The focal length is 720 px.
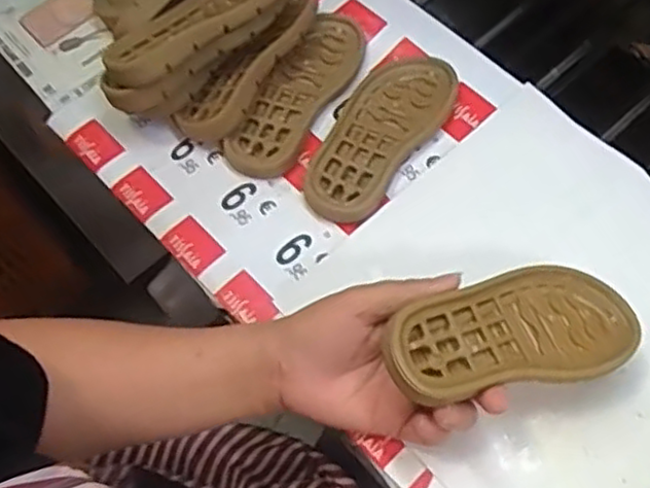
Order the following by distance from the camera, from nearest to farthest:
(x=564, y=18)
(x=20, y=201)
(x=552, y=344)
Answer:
(x=552, y=344) → (x=564, y=18) → (x=20, y=201)

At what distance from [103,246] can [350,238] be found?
2.435 ft

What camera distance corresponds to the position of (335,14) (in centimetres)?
55.9

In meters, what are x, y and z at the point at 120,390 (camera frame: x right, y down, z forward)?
(-0.113, 0.081, 0.402)

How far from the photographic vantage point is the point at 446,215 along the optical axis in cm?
48.4

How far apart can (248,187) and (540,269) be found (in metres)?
0.21

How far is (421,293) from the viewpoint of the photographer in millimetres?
385

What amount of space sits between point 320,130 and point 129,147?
0.14 meters

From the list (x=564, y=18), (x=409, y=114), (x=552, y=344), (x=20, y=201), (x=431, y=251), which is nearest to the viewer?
(x=552, y=344)

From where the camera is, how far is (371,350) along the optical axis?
404mm

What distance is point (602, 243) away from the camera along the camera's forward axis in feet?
1.52

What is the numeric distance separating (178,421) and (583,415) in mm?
235

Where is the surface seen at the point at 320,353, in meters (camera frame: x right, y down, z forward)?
(-0.003, 0.061, 0.399)

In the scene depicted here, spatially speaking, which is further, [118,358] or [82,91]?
[82,91]

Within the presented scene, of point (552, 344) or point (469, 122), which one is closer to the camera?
point (552, 344)

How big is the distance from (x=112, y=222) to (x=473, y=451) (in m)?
0.79

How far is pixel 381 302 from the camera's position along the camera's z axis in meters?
0.39

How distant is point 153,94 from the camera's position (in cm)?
48.7

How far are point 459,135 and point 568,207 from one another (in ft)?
0.30

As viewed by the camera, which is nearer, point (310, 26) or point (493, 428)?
point (493, 428)

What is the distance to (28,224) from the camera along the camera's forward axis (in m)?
1.08

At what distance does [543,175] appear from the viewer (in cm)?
48.5

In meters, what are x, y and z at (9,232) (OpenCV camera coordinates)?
(-0.470, -0.018, 1.083)
